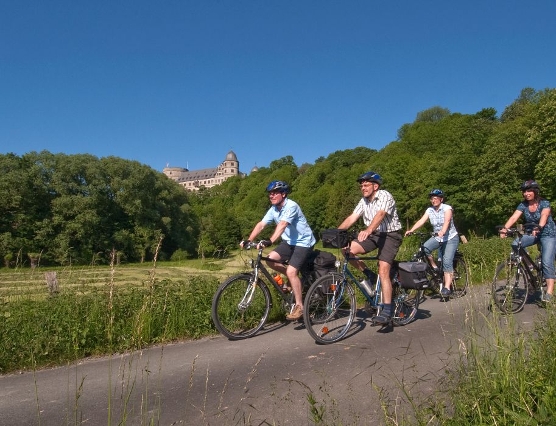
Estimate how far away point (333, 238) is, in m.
5.234
